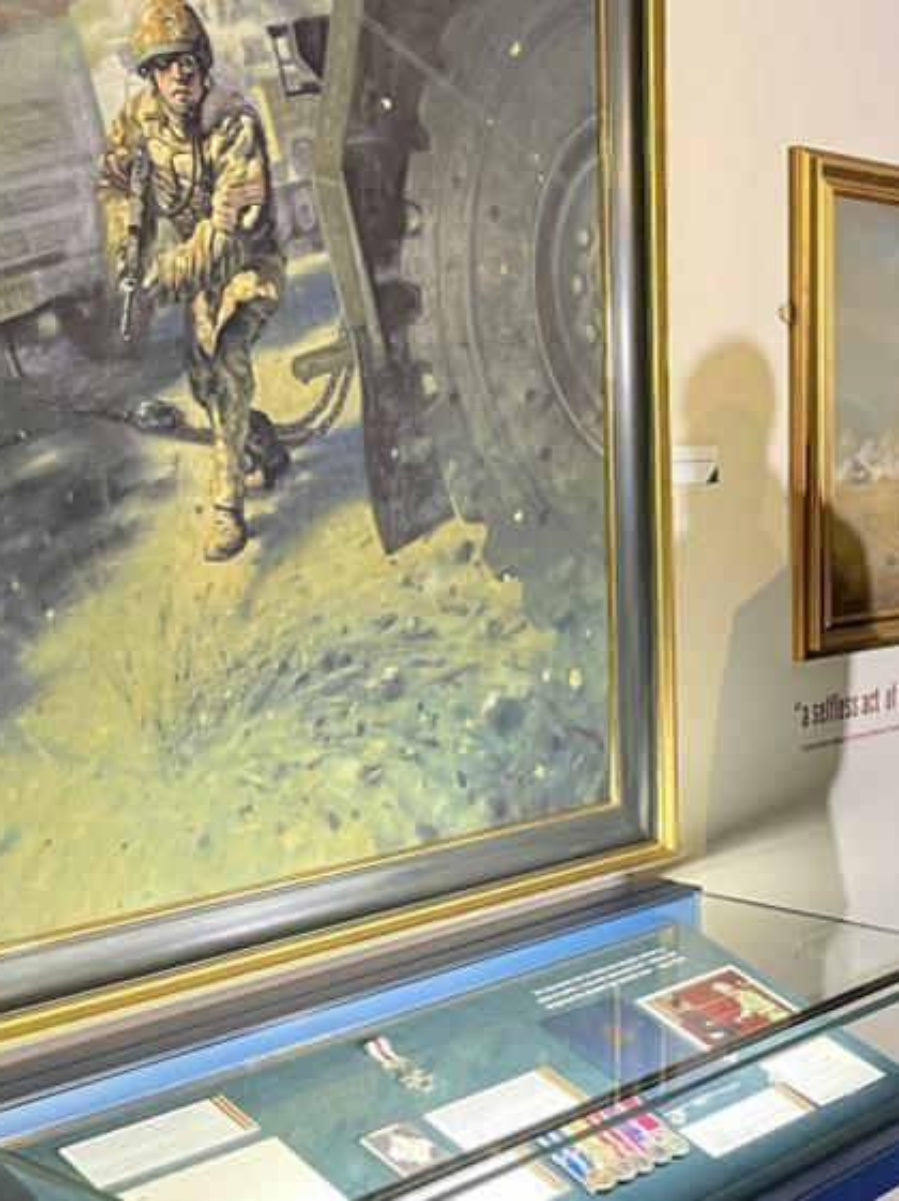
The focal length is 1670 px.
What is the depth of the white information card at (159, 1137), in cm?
190.8
